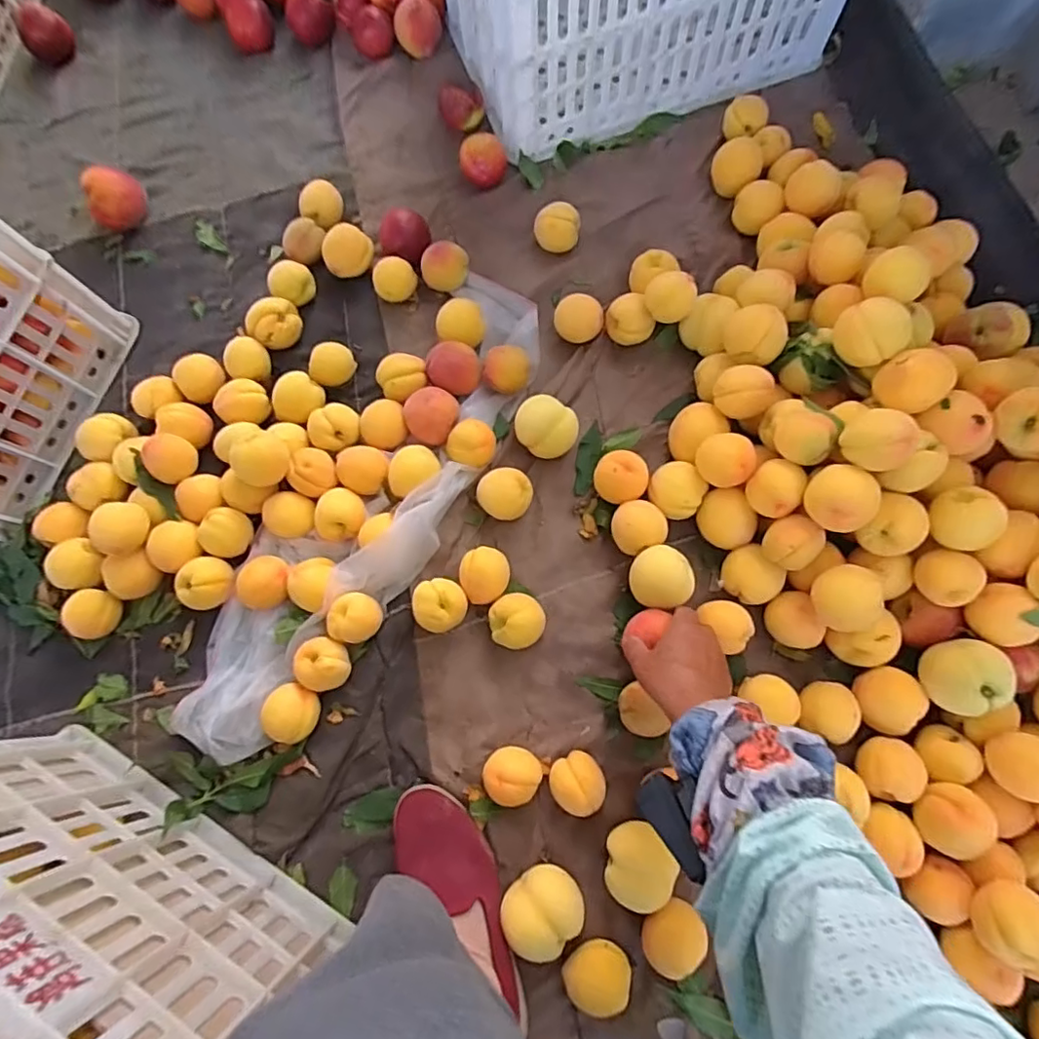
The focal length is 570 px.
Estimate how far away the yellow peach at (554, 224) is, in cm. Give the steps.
Opposite edges: (557, 201), (557, 255)
Actual span ≈ 7.1 cm
Span in the image = 255 - 201 = 54 px
Depth = focal length × actual span / span in the image = 570 × 7.1 / 54 = 74.9 cm
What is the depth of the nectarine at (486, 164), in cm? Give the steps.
Opposite edges: (483, 131), (483, 190)
Actual span ≈ 8.0 cm
Span in the image = 190 - 131 = 59 px
Depth = focal length × actual span / span in the image = 570 × 8.0 / 59 = 77.3 cm
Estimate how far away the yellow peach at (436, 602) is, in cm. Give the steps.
Opposite edges: (411, 606), (468, 606)
Actual span ≈ 6.3 cm
Span in the image = 468 - 411 = 57 px
Depth = focal length × actual span / span in the image = 570 × 6.3 / 57 = 63.0 cm
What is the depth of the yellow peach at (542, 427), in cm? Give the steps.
Opposite edges: (513, 425), (579, 425)
Actual span ≈ 7.8 cm
Span in the image = 579 - 513 = 66 px
Depth = focal length × actual span / span in the image = 570 × 7.8 / 66 = 67.4 cm
